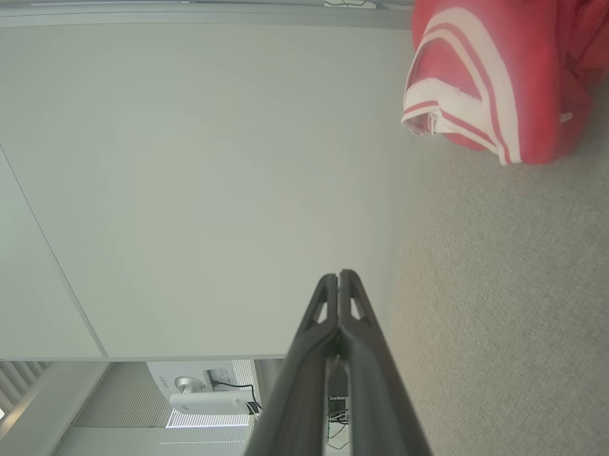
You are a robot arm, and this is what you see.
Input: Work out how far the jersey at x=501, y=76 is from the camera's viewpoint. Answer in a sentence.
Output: As far as I can tell, the jersey at x=501, y=76 is 14.3cm from the camera.
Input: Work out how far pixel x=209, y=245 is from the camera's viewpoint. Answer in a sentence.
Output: As far as I can tell, pixel x=209, y=245 is 83.4cm from the camera.
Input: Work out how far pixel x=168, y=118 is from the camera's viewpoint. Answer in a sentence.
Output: As far as I can tell, pixel x=168, y=118 is 66.9cm from the camera.
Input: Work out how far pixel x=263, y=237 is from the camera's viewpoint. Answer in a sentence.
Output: As far as I can tell, pixel x=263, y=237 is 81.9cm from the camera.
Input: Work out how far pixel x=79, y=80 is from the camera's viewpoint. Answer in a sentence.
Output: As far as I can tell, pixel x=79, y=80 is 63.3cm from the camera.
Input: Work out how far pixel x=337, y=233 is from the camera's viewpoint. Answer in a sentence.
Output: As far as I can tell, pixel x=337, y=233 is 80.7cm from the camera.
